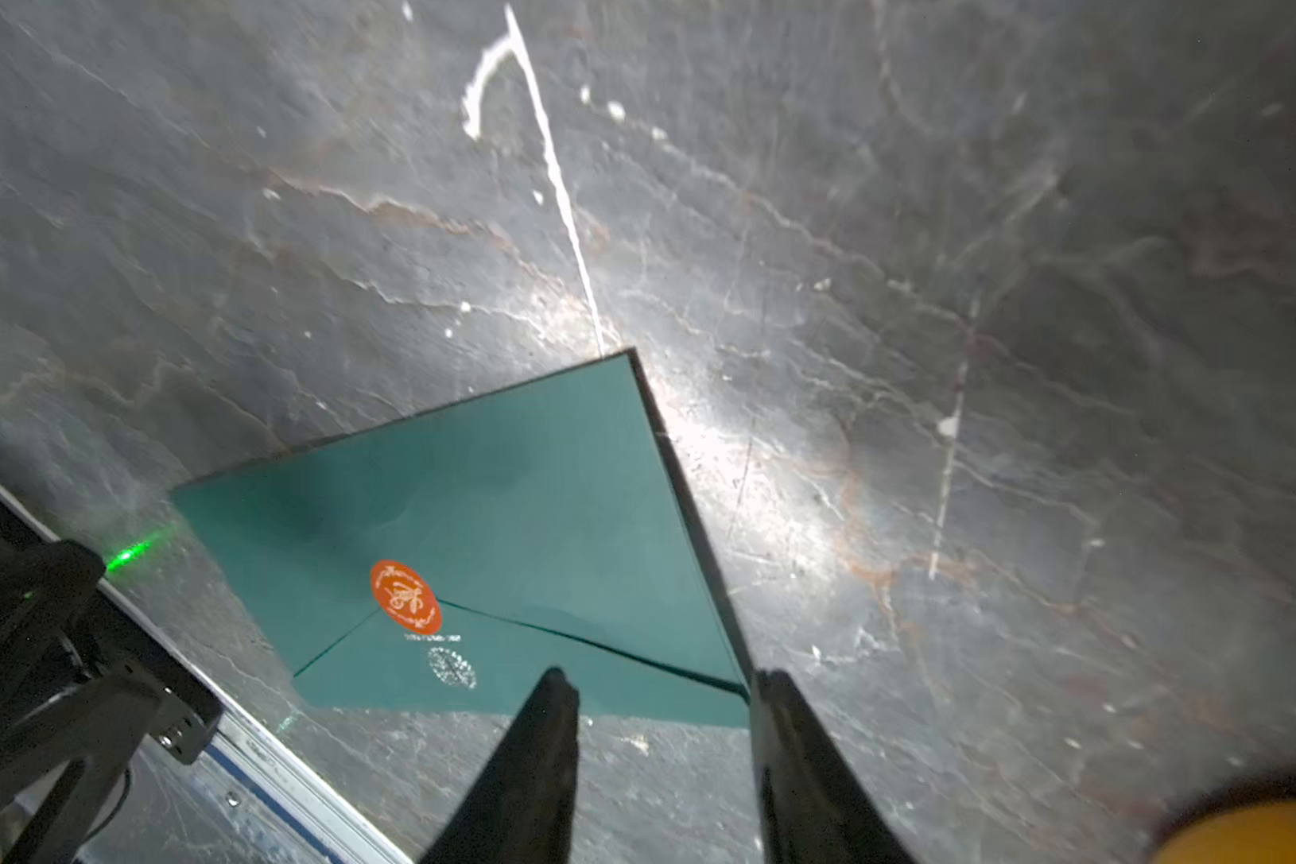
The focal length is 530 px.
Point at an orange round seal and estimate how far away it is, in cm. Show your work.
Location: (405, 597)
Opposite edges: (373, 568), (440, 628)
Apparent size = √((440 − 373)² + (628 − 568)²) = 90 px
Actual size ≈ 3.0 cm
Depth = focal length × actual size / apparent size = 530 × 3.0 / 90 = 17.7 cm
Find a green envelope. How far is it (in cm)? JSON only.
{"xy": [479, 544], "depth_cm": 16.4}
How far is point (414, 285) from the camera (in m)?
0.14
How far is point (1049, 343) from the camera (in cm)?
9.5
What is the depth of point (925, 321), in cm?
10.1
